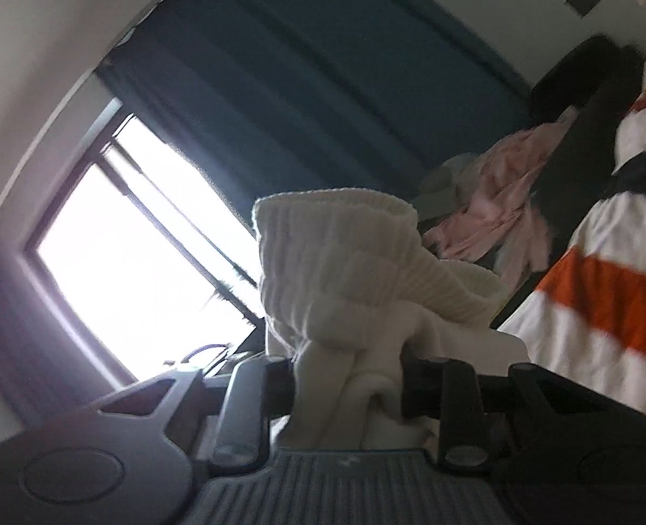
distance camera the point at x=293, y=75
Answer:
roughly 162.4 centimeters
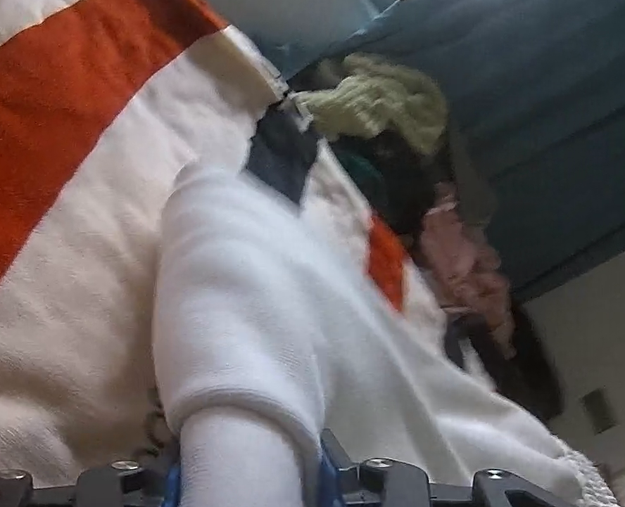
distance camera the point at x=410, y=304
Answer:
roughly 73.2 centimeters
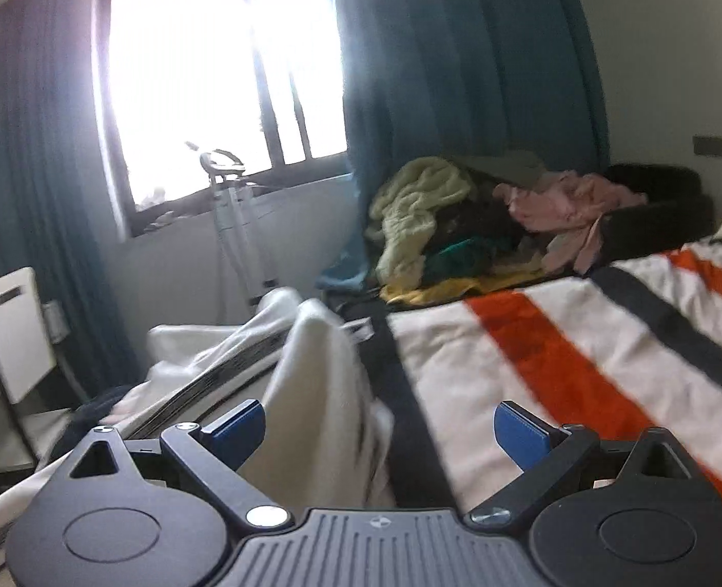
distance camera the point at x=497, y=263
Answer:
roughly 115.4 centimeters
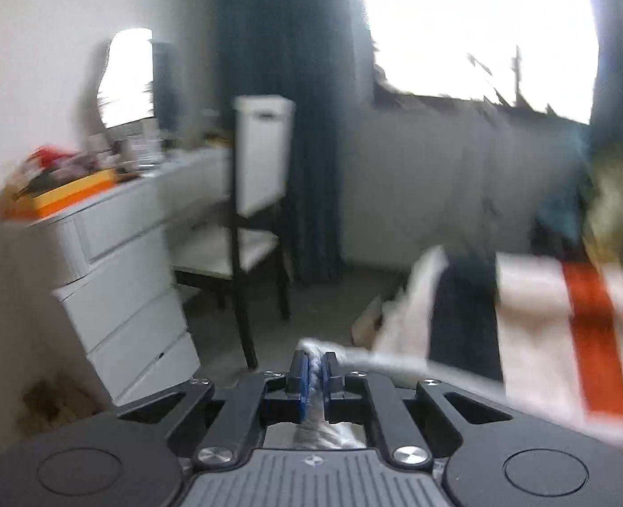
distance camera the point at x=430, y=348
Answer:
roughly 31.0 centimeters
